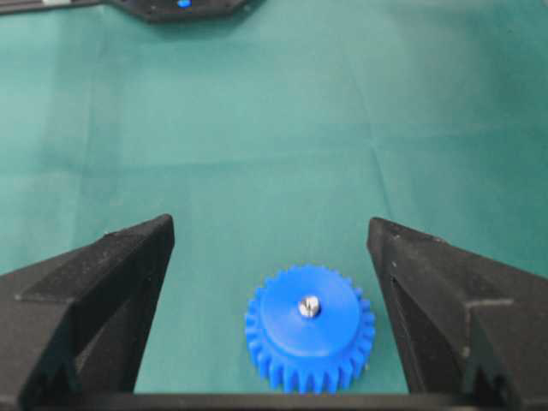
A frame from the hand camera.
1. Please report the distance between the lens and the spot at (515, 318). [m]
Roughly 0.089 metres.
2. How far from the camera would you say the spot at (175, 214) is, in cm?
Roughly 42.6 centimetres.
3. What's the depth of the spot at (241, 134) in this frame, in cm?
Roughly 47.4 centimetres.
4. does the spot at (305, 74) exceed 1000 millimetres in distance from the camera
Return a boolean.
False
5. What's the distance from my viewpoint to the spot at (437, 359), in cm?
Roughly 12.1 centimetres.
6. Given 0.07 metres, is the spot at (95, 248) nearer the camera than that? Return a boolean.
False
